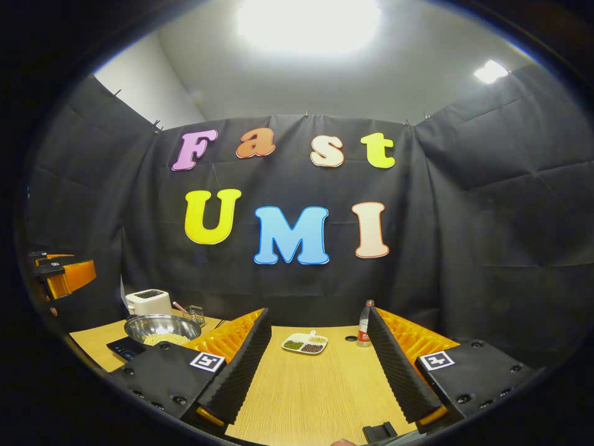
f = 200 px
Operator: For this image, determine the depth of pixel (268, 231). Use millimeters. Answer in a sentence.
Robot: From the viewpoint of this photo, pixel (268, 231) is 961 millimeters away.
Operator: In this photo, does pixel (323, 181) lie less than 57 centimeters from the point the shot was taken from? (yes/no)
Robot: no
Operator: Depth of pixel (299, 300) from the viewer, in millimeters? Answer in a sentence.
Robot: The range from the camera to pixel (299, 300) is 886 millimeters.
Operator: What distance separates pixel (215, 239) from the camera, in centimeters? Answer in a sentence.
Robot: The camera is separated from pixel (215, 239) by 95.5 centimeters.
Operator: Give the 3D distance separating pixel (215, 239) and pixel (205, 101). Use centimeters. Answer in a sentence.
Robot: As the crow flies, pixel (215, 239) to pixel (205, 101) is 247.4 centimeters.
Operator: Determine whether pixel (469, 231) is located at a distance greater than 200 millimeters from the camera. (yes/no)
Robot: yes
